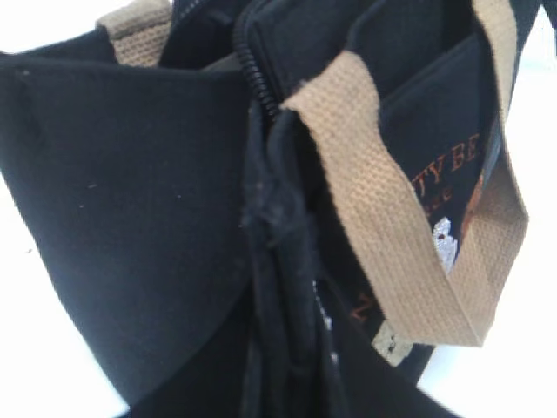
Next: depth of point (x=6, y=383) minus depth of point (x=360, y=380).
approx. 156 millimetres
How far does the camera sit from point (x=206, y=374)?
approx. 72 millimetres
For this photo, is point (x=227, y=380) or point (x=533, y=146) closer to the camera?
point (x=227, y=380)
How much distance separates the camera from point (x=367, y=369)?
approx. 74 millimetres
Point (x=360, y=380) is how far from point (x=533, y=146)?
approx. 274 millimetres
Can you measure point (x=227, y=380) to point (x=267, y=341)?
approx. 15 millimetres
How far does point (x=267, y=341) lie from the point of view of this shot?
approx. 84 millimetres
